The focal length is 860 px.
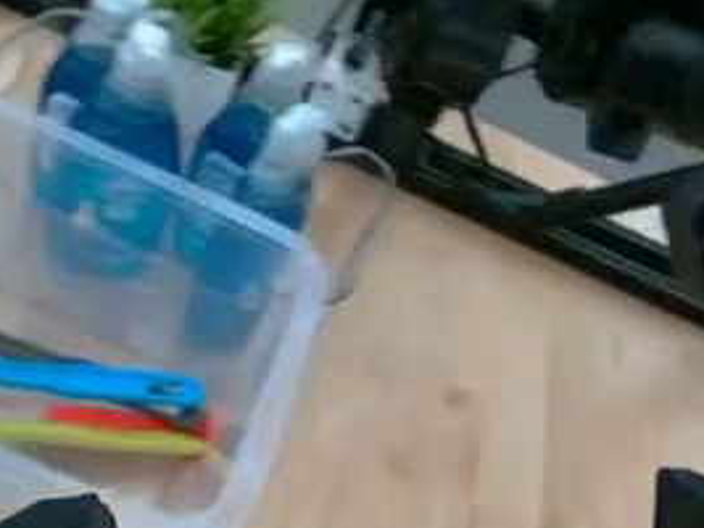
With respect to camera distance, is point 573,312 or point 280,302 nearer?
point 280,302

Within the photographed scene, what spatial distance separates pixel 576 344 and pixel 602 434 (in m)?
0.093

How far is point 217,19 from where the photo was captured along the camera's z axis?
645 mm

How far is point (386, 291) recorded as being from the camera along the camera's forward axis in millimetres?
667

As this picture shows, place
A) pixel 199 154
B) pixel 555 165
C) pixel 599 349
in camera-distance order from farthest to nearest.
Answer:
pixel 555 165 > pixel 599 349 > pixel 199 154

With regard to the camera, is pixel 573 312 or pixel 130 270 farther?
pixel 573 312

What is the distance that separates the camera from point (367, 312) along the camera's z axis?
641 mm

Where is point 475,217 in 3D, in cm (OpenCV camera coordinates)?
(11.0, -4.0, 78.6)

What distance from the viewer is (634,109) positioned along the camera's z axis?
1.465 ft

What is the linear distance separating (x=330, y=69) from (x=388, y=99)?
98 mm

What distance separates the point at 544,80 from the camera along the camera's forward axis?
522 millimetres

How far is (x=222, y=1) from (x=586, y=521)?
44.9cm

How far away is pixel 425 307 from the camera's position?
2.202 feet

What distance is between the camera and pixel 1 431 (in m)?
0.436

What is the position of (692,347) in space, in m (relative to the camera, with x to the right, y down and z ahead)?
(0.302, 0.075, 0.775)

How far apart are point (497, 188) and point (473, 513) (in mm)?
354

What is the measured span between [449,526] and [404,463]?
0.050 m

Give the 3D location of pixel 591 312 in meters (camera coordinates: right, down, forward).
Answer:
(0.208, 0.044, 0.757)

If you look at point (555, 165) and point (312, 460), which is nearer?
point (312, 460)

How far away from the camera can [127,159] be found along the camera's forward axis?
418mm

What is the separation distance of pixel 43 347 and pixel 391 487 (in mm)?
231

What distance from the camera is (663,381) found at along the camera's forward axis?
72.1 centimetres

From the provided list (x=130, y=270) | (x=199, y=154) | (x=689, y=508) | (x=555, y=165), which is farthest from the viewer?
(x=555, y=165)
